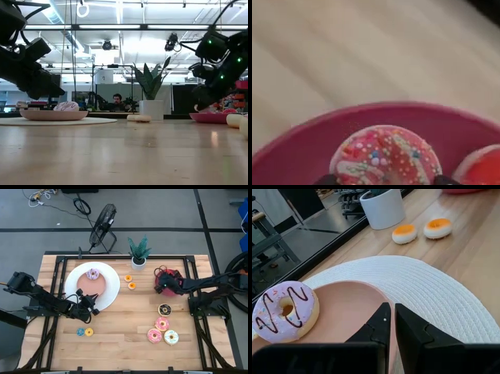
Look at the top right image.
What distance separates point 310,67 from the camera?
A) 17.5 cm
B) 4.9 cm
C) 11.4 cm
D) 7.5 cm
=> A
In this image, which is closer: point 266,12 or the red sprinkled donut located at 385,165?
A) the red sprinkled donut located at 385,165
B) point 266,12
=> A
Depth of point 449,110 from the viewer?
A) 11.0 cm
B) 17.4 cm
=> B
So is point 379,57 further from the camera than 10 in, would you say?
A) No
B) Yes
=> A
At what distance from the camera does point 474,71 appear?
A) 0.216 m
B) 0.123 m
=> A
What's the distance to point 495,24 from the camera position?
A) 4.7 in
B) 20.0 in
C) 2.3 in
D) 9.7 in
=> D
